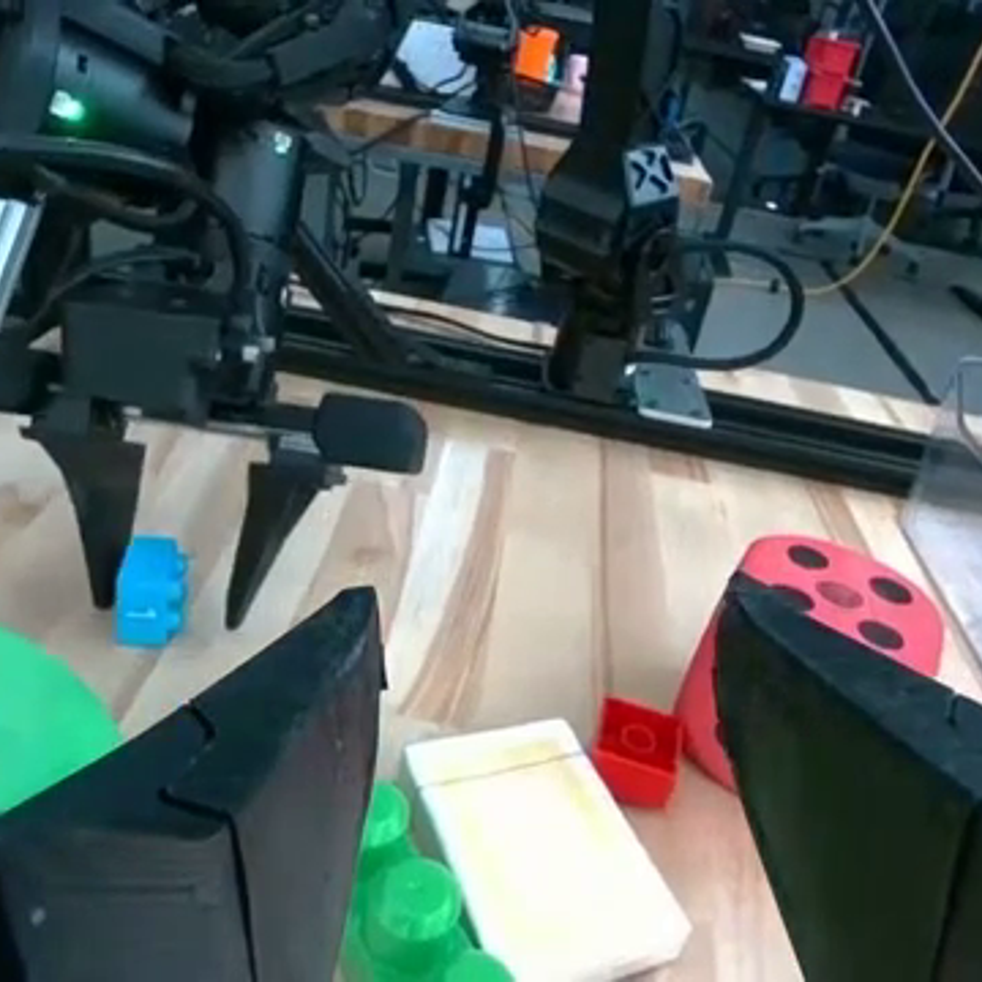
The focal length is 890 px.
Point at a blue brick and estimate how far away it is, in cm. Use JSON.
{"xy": [156, 579], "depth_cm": 35.1}
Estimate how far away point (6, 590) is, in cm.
37.5
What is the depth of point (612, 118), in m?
0.492
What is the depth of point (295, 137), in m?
0.348
